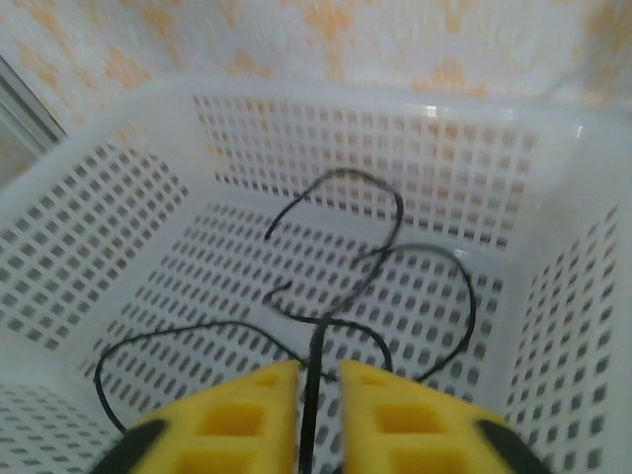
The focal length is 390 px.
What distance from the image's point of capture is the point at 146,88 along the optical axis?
0.31 meters

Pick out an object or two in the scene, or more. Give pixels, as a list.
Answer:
- black cable [383, 254]

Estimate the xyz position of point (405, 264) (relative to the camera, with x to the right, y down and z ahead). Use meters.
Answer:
(0.060, 0.021, 0.270)

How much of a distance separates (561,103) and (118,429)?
0.31 meters

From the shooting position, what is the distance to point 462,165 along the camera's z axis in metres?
0.23

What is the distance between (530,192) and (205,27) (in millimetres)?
237

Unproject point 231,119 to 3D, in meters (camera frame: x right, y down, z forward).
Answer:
(-0.069, -0.089, 0.302)

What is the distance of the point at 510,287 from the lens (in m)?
0.24

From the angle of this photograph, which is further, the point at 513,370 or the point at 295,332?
the point at 295,332

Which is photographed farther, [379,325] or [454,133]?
[379,325]

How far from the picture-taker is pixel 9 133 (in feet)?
1.54

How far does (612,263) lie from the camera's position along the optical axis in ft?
0.48

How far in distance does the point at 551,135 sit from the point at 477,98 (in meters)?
0.04

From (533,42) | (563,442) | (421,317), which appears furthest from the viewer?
(421,317)

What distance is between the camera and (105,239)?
0.29 meters

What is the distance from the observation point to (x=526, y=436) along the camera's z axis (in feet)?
0.51

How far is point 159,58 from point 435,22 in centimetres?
22.5

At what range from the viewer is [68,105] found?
0.44 m
